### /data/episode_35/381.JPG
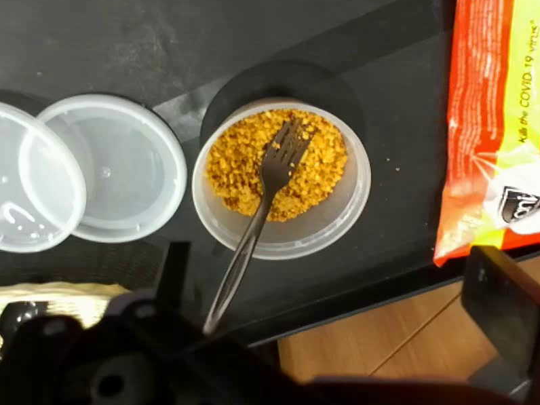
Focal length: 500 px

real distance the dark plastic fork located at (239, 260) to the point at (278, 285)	3.6 inches
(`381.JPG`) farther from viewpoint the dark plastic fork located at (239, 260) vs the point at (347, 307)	The point at (347, 307)
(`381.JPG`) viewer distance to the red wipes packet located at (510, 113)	12.5 inches
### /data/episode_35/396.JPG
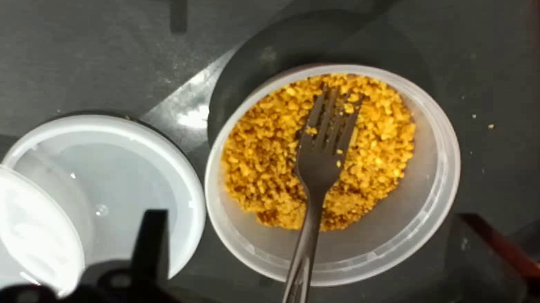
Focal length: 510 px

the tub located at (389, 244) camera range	10.7 inches
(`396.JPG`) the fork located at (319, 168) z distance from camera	10.5 inches
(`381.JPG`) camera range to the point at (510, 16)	11.4 inches
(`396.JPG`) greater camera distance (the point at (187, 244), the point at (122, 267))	The point at (187, 244)
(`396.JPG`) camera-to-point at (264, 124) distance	10.1 inches
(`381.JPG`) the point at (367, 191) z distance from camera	13.5 inches
